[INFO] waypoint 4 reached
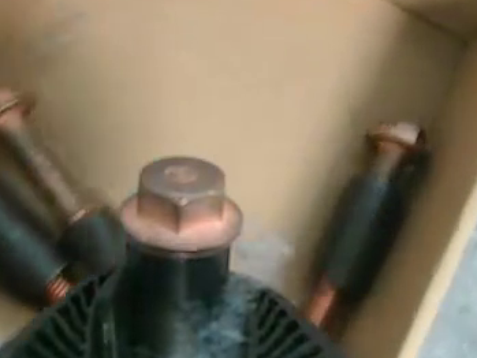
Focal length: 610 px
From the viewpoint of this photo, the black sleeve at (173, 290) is 106 mm away.
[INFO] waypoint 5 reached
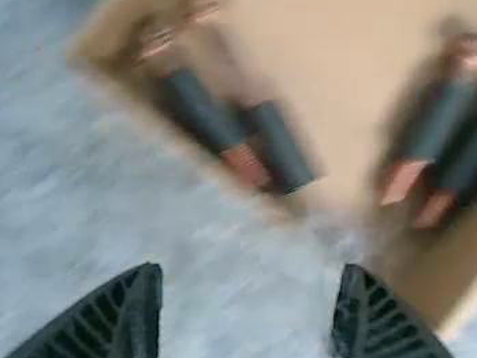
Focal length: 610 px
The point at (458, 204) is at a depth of 242 mm.
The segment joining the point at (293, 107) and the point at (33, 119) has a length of 103 mm.
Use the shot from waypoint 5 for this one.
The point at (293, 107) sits 248 mm from the camera.
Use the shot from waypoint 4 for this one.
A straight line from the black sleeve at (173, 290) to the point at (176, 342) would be 10 mm long.
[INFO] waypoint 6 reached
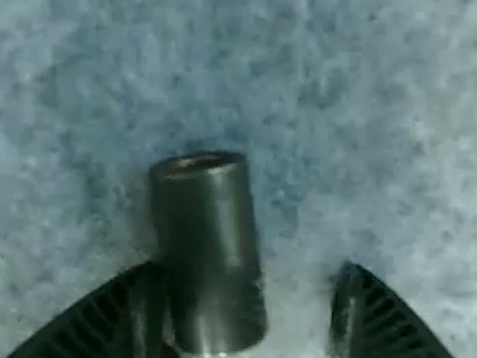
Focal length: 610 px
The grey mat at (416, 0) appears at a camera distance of 115 mm.
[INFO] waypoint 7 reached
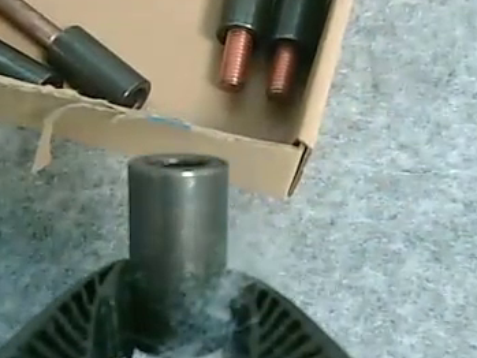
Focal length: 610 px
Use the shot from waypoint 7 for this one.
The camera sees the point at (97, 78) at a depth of 207 mm.
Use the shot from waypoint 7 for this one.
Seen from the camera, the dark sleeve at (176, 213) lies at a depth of 103 mm.
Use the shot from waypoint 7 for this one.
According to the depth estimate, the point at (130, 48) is 229 mm from the camera.
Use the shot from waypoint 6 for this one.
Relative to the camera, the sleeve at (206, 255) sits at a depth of 105 mm.
